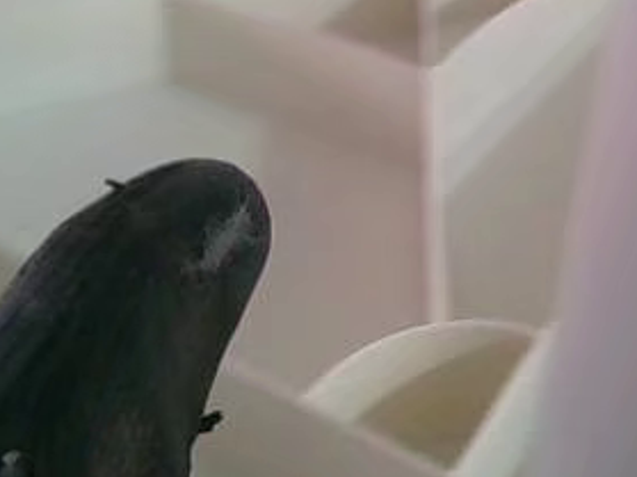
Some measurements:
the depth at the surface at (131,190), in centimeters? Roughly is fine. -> around 9 centimeters
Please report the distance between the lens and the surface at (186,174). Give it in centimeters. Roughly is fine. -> around 10 centimeters
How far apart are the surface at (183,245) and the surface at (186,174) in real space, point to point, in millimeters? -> around 14 millimeters
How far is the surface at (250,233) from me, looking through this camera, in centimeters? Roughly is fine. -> around 10 centimeters
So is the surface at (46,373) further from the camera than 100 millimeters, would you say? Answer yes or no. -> no
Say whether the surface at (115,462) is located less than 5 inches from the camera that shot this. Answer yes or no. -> yes
